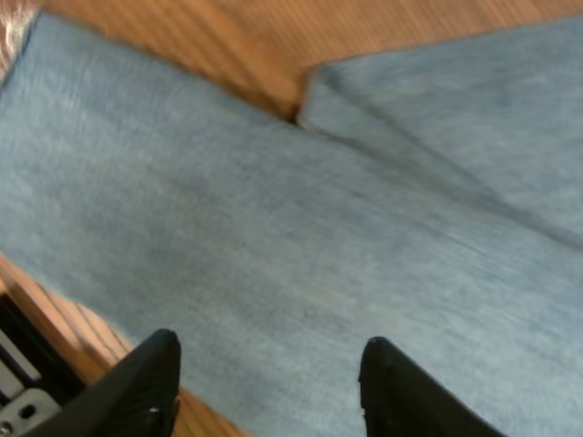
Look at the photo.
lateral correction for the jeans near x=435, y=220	Right
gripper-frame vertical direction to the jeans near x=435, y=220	Down
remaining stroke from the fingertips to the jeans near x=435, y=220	11.9 cm
